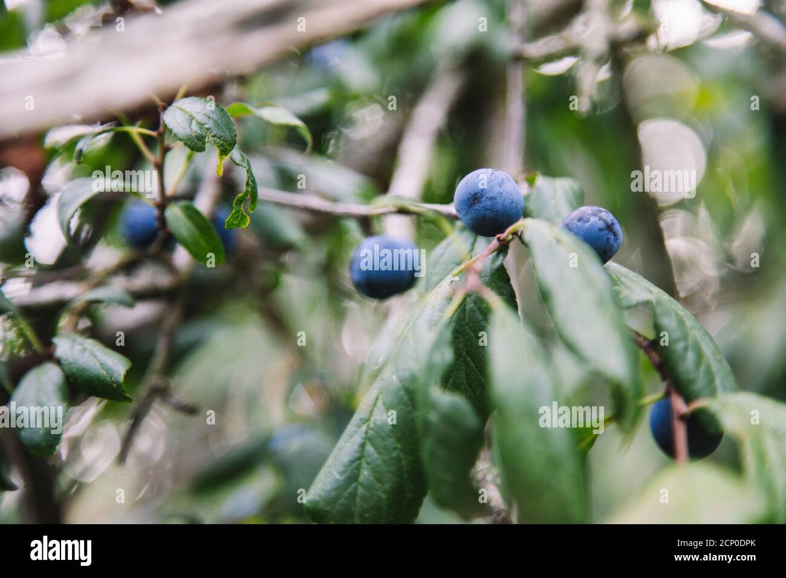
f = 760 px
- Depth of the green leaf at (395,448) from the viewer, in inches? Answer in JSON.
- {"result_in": 4.8}
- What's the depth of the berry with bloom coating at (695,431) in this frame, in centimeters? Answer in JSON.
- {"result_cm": 12.5}
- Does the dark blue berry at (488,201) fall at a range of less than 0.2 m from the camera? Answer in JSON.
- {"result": true}
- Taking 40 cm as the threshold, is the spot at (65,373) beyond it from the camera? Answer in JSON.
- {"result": false}
